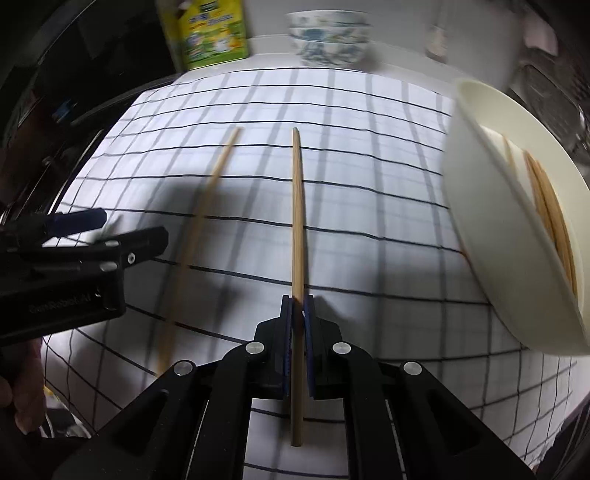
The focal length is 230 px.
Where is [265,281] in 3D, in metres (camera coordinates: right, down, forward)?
(-0.019, 0.018, 0.136)

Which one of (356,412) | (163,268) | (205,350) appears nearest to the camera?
(356,412)

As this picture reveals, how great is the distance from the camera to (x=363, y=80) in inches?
8.47

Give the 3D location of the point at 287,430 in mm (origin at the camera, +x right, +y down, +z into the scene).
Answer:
(-5, 101, 99)

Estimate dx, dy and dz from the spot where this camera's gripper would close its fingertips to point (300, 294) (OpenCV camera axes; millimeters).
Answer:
(1, -12, 1)

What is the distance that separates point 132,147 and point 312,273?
26.3cm

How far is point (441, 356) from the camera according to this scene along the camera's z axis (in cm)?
11.2

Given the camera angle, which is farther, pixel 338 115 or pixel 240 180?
pixel 338 115

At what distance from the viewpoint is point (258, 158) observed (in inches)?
7.02

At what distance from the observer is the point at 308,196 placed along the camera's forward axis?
16.0 cm

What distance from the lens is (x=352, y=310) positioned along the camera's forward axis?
12.8 centimetres

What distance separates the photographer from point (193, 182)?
6.76 inches

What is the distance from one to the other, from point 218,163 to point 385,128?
0.166 metres

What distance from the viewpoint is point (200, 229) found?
0.500 ft

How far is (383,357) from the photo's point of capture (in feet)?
0.379

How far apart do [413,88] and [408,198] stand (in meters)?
0.183

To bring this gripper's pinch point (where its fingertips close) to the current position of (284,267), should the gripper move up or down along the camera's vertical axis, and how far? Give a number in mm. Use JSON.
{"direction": "up", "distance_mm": 27}

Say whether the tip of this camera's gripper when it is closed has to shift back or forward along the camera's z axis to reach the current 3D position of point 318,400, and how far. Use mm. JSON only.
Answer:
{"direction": "back", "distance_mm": 22}

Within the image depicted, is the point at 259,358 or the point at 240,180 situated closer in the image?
the point at 259,358

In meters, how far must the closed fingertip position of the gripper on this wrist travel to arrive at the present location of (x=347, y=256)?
0.048

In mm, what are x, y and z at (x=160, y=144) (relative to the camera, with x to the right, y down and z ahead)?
(-150, -119, 199)

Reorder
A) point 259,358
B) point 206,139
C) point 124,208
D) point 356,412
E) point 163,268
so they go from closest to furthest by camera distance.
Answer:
point 356,412
point 259,358
point 163,268
point 124,208
point 206,139

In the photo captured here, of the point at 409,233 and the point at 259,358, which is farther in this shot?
the point at 409,233

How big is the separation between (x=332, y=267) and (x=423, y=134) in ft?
0.614

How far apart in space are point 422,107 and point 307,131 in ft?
0.534

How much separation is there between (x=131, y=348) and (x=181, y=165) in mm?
161

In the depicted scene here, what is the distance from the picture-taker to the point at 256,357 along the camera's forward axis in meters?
0.072
